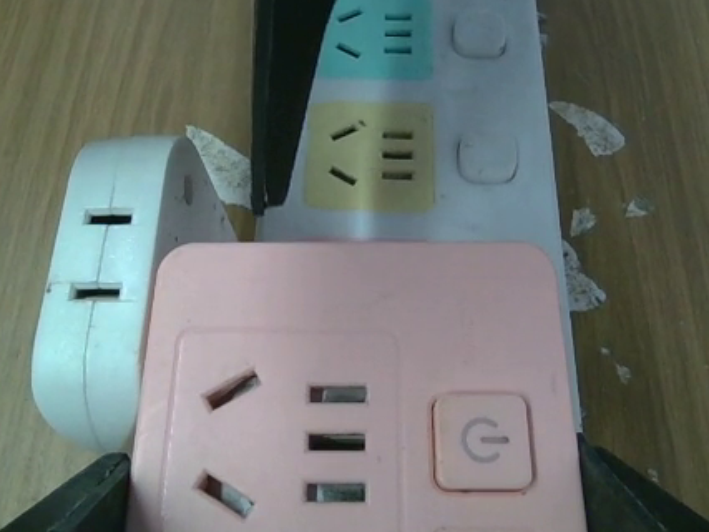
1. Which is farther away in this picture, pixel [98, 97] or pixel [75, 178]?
pixel [98, 97]
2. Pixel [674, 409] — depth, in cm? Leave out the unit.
17.7
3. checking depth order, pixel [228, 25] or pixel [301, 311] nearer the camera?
pixel [301, 311]
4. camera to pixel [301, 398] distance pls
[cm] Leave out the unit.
8.8
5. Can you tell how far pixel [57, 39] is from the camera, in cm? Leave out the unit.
22.6
